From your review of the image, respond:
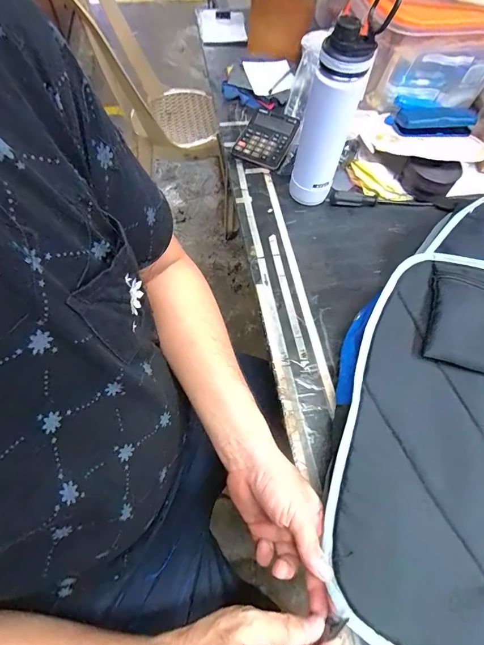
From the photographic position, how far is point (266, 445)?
359mm

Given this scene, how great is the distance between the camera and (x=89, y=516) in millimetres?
300

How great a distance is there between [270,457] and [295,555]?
0.356 ft

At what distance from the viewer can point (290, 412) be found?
46.9cm

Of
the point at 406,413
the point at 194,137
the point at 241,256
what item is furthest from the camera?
the point at 241,256

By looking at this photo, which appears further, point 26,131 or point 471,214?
point 471,214

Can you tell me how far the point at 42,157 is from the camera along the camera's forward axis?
0.21 m

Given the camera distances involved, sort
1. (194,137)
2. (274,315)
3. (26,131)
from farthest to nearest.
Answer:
(194,137) → (274,315) → (26,131)

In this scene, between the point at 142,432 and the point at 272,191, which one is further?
the point at 272,191

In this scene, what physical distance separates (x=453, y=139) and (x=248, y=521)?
78.3 cm

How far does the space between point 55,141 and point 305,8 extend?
31.89 inches

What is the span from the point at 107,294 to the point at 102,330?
0.03 m

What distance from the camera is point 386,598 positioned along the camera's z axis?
1.024 ft

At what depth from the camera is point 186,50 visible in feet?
7.66

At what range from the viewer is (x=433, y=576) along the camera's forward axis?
327 mm

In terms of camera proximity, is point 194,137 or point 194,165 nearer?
point 194,137

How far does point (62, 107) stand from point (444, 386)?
17.84 inches

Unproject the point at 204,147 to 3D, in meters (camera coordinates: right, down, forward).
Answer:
(-0.138, -0.650, 1.275)

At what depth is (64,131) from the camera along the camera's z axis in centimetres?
22.1

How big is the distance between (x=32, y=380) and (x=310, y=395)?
1.154 ft

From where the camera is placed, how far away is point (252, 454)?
352 mm

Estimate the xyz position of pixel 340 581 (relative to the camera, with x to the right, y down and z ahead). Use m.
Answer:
(0.091, 0.238, 0.316)

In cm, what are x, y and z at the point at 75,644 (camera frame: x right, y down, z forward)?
(-14.8, 28.5, 30.5)
